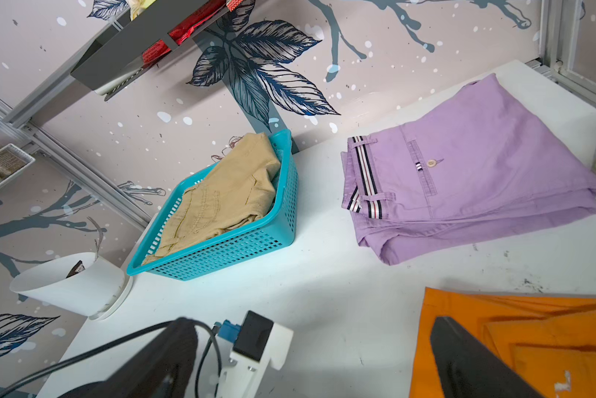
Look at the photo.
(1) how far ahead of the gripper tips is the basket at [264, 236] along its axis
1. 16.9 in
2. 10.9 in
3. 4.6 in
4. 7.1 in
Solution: 2
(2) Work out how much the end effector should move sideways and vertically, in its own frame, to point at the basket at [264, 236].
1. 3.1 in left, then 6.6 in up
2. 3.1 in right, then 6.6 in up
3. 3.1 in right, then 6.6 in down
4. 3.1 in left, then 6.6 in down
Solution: 4
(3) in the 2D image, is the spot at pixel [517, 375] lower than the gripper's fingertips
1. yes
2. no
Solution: 1
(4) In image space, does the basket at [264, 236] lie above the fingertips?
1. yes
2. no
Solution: 1
